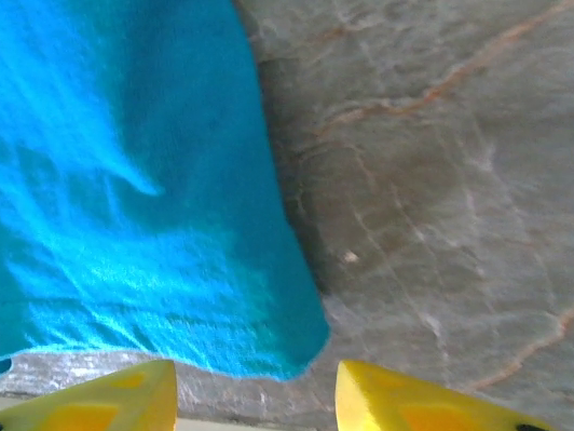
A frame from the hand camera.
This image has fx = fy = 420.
lateral correction for the cloth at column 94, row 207 = 0.036m to the left.
end effector to the cloth axial = 0.016m.
fingers-to-cloth vertical offset, gripper frame = 0.035m up.
